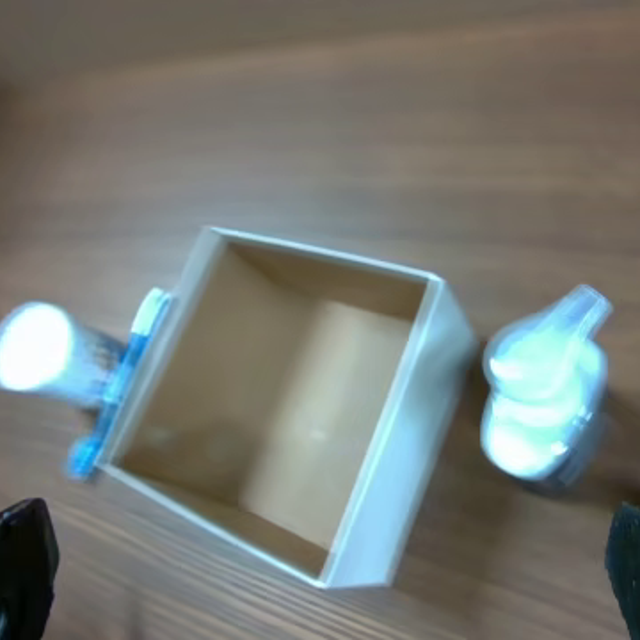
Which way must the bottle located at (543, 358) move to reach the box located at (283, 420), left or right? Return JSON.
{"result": "left"}
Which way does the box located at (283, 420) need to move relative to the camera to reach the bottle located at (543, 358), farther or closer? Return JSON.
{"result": "closer"}
